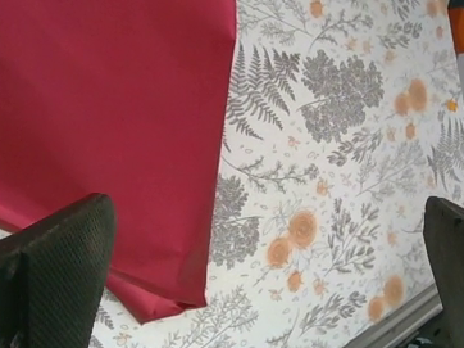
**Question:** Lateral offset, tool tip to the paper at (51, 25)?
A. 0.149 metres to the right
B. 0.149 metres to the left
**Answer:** B

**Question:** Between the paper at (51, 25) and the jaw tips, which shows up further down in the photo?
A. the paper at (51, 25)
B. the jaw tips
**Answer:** B

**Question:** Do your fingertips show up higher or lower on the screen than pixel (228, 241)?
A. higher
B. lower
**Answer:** A

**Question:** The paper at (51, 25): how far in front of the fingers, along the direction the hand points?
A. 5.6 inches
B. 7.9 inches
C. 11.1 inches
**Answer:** B

